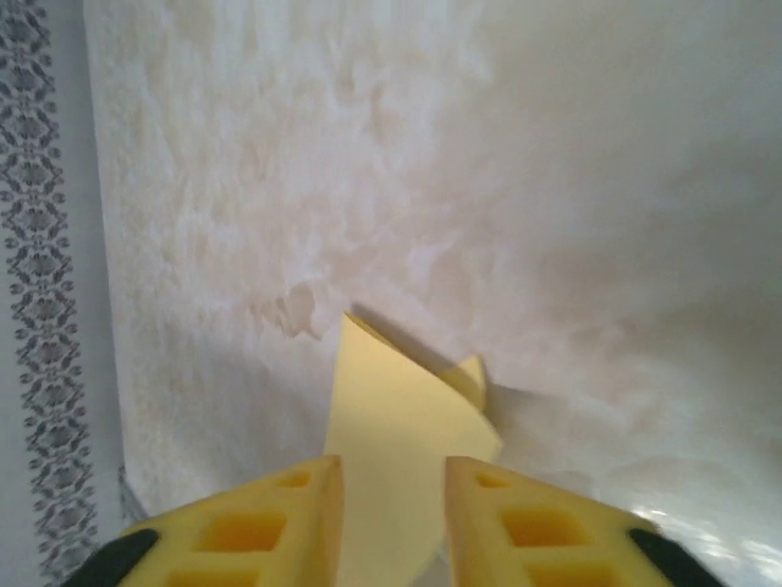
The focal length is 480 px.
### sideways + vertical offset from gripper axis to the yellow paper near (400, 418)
0.3 centimetres to the right; 4.8 centimetres down

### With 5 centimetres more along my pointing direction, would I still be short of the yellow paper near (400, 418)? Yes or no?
Yes

